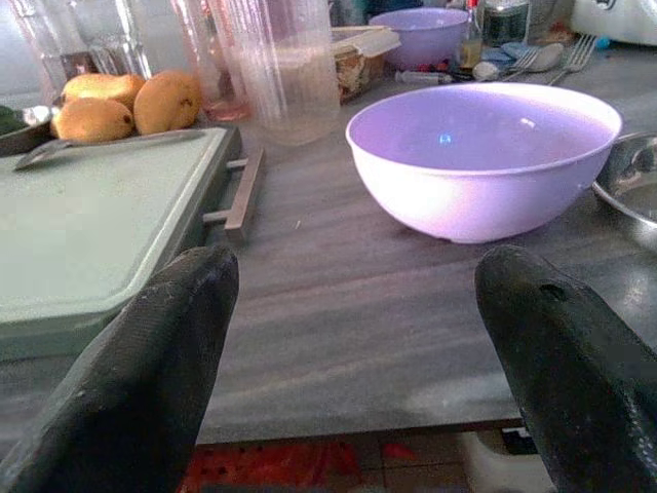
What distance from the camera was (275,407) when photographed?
6.48 inches

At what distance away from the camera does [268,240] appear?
0.26 meters

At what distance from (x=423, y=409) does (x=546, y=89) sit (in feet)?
0.66

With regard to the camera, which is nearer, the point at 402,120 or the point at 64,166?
the point at 402,120

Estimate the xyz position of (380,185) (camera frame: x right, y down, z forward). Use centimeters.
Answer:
(2.3, -3.1, 20.1)

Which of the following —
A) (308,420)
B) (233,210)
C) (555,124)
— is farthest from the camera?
(233,210)

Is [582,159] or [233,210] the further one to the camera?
[233,210]

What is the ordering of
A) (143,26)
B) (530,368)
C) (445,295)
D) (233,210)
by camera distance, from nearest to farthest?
(530,368)
(445,295)
(233,210)
(143,26)

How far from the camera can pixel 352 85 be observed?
470mm

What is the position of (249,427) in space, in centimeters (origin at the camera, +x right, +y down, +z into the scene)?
(-3.3, 7.1, 16.4)

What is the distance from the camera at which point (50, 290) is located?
214 mm

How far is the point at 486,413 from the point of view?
6.01 inches

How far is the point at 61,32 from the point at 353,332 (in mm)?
658

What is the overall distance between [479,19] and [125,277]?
615 mm

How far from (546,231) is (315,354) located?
146 millimetres

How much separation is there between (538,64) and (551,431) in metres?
0.54

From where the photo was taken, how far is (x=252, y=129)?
1.460ft

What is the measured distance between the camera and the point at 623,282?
0.627ft

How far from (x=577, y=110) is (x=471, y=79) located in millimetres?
295

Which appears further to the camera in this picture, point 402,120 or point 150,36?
point 150,36

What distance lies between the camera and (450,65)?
522 millimetres

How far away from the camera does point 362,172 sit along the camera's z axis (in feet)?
0.69

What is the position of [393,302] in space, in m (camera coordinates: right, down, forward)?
(0.030, 0.026, 0.201)
